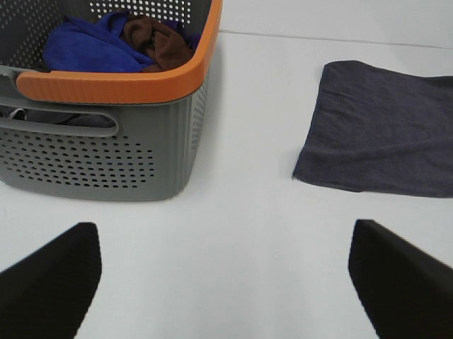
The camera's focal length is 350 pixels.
Is the grey perforated basket at (139, 159) to the gripper's left or to its right?
left

How far does the hand have to reach forward to get level with the grey perforated basket at (139, 159) (inches)?
9.0 inches

